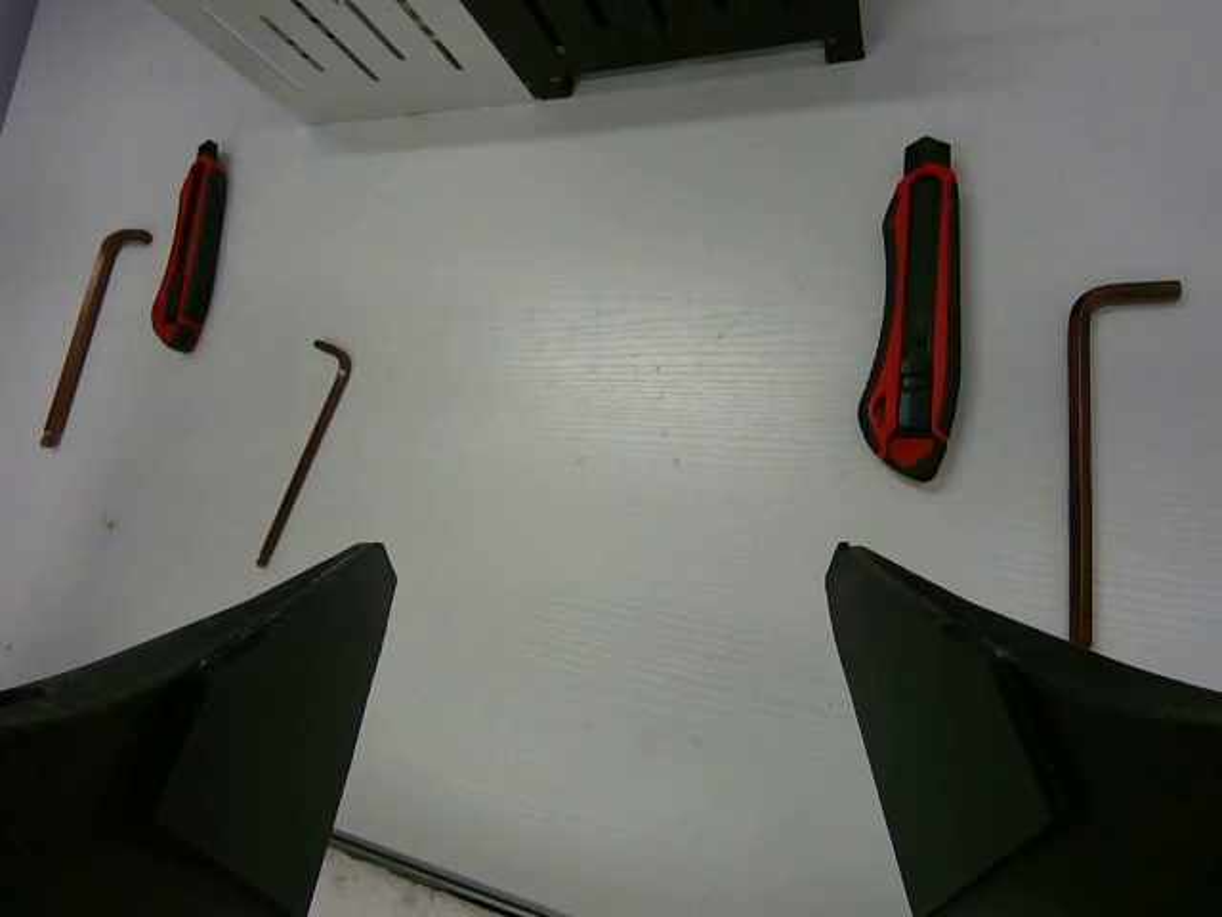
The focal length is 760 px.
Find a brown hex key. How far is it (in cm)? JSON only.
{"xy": [1121, 295], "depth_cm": 30.9}
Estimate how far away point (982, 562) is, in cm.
31.4
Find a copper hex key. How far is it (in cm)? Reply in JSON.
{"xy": [73, 363], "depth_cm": 57.2}
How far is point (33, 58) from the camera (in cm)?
69.2
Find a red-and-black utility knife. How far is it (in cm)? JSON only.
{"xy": [909, 400], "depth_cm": 32.0}
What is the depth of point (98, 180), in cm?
61.5
